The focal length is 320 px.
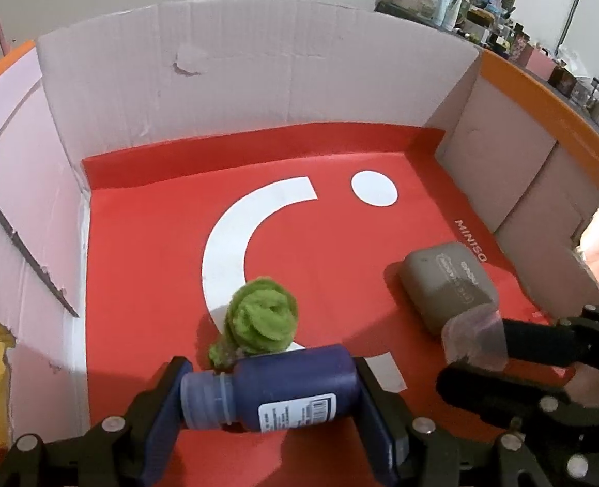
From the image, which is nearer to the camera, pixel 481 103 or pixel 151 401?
pixel 151 401

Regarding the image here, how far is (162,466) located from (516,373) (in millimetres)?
169

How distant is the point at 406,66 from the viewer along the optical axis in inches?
6.83

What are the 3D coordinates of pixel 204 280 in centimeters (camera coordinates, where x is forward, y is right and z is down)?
(14.5, -4.5, 1.7)

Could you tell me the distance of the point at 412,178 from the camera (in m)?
0.218

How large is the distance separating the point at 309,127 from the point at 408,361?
0.145 m

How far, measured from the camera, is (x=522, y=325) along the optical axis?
116mm

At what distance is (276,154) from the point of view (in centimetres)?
19.7

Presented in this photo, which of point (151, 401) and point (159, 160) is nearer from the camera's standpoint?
point (151, 401)

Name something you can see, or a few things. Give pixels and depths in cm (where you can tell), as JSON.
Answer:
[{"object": "clear case", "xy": [472, 338]}, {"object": "dark blue bottle", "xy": [278, 396], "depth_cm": 8.6}, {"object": "red-floored cardboard box", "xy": [320, 79], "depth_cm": 16.9}, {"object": "green fuzzy ball", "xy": [263, 317], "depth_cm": 10.3}]

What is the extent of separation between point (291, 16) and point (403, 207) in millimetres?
133

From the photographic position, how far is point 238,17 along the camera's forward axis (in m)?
0.128

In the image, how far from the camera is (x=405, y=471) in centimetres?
5.9

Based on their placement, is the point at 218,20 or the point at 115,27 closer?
the point at 115,27

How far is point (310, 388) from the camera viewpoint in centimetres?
8.9

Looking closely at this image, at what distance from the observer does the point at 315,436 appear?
4.18 inches

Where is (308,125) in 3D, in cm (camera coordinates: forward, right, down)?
(18.9, 0.7, -7.3)

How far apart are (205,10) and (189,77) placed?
39mm
